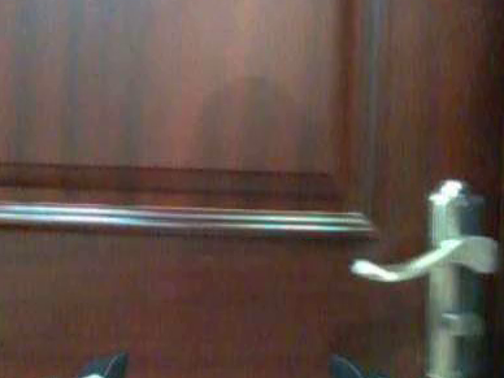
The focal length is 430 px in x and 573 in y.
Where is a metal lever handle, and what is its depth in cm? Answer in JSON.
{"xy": [476, 252], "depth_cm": 36.0}
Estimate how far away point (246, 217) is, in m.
0.414
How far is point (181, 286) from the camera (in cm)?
41.8
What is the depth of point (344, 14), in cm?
40.7
